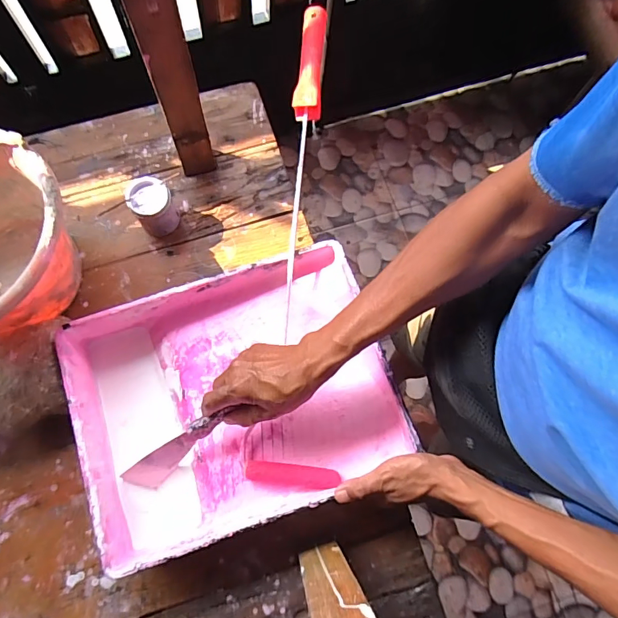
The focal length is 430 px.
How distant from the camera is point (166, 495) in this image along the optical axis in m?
0.505

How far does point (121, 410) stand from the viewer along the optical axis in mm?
525

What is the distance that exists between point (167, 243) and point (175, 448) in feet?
0.938

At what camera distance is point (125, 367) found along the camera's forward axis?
53.9cm

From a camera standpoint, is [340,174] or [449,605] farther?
[340,174]

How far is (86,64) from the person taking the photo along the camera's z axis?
3.292 ft

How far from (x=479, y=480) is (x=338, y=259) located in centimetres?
28.1

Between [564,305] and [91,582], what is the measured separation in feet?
1.891

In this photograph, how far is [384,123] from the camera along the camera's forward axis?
5.177ft

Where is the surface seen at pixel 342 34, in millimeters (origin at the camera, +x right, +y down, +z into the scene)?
(87, -756, 1203)

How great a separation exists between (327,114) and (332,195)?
27.9 centimetres

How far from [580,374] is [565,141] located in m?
0.153

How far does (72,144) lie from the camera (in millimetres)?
633

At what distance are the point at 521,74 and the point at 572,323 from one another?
174.6 cm

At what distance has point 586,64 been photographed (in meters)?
1.736

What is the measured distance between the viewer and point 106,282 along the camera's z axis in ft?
1.909

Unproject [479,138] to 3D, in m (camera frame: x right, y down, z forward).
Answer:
(0.611, -0.615, 1.598)

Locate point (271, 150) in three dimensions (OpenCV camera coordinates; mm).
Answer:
(-58, -242, 656)

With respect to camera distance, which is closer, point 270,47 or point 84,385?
point 84,385

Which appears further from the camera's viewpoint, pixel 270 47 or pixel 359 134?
pixel 359 134

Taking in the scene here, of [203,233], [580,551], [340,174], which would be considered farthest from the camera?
[340,174]

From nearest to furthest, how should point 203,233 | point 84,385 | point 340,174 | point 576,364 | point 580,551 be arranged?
point 576,364, point 580,551, point 84,385, point 203,233, point 340,174

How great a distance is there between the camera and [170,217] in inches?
24.13
